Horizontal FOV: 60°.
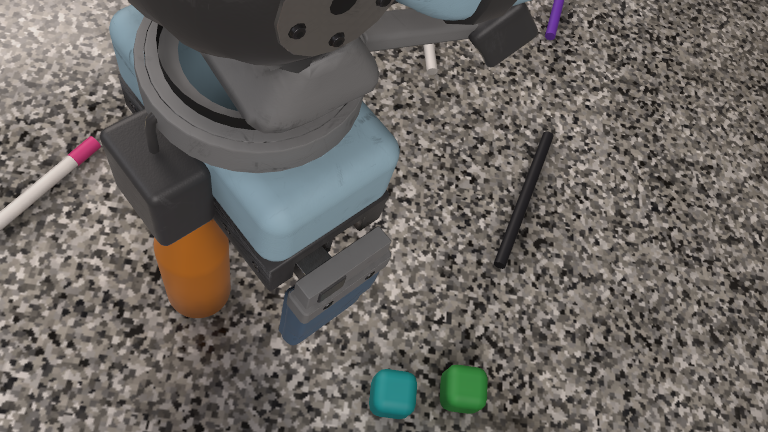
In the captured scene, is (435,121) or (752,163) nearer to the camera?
(435,121)

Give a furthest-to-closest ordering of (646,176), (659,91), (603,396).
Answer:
(659,91), (646,176), (603,396)

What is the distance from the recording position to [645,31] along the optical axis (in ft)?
2.246

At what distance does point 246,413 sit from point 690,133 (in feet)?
1.558

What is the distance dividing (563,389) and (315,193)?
1.206 feet

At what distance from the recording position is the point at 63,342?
45.1cm

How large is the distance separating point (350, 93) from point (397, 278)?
0.341 meters

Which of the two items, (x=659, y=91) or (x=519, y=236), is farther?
(x=659, y=91)

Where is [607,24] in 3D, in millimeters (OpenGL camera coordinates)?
(226, 194, -679)

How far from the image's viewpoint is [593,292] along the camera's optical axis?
0.544 m

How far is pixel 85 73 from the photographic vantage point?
542 mm

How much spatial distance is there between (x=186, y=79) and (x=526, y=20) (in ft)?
0.415

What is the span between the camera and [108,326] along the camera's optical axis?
46.1 centimetres

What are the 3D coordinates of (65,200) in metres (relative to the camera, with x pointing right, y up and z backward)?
(-0.234, 0.011, -0.494)

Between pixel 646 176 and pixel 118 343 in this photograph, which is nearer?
pixel 118 343

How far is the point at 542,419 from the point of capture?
1.610 ft

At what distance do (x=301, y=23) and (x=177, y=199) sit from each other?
89mm

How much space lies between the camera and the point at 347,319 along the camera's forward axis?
495 millimetres

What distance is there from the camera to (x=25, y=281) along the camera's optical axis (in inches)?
18.25

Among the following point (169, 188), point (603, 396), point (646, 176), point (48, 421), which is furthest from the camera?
point (646, 176)

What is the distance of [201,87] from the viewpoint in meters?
0.207

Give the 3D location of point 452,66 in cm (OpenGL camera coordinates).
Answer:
(6.3, 13.7, -61.7)

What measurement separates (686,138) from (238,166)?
551 millimetres
